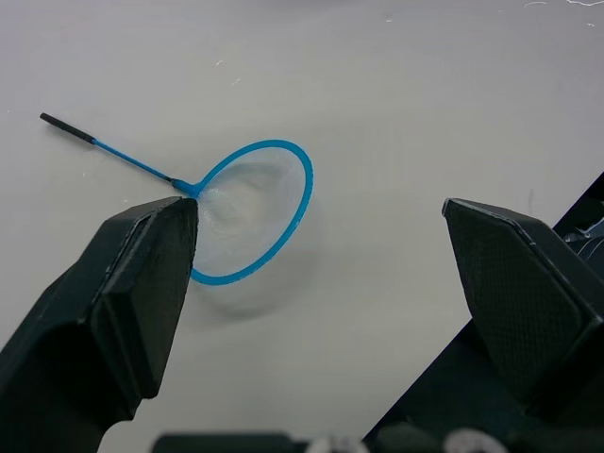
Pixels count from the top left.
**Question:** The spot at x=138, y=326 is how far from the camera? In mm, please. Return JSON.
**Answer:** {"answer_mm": 61}

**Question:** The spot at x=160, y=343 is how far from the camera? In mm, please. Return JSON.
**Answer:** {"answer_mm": 71}

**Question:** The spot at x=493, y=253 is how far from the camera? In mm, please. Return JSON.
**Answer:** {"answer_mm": 75}

